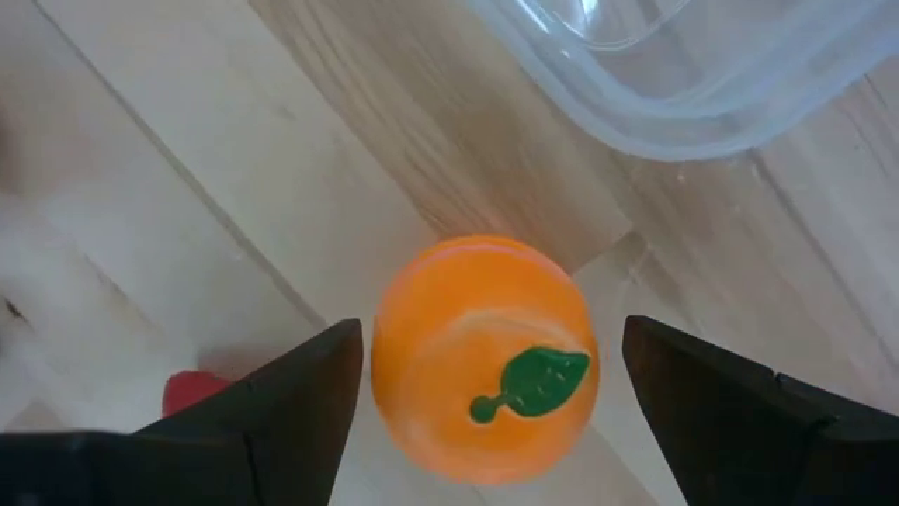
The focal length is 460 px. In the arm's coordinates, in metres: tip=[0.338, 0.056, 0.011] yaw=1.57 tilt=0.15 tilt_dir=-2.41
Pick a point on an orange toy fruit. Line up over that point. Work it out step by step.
Orange toy fruit: at (482, 356)
Where the gripper would land: (495, 333)
Gap right in the picture: about -0.003 m
Gap up in the picture: about 0.005 m, after correcting for the viewing angle (in raw pixels, the point is below the landing spot)
Picture right, in the arm's axes = (cos(yaw), sin(yaw)) = (cos(1.57), sin(1.57)) = (0.001, 1.000)
Picture up, in the arm's axes = (-sin(yaw), cos(yaw)) = (-1.000, 0.001)
Move = gap right * picture right + gap up * picture up = -0.003 * (0.001, 1.000) + 0.005 * (-1.000, 0.001) = (-0.005, -0.003) m
New position = tip + move = (0.338, 0.056) + (-0.005, -0.003) = (0.333, 0.053) m
Length of the move = sqrt((-0.005)^2 + (-0.003)^2) = 0.006 m
Already lined up (within 0.02 m)? 0.006 < 0.02, so yes
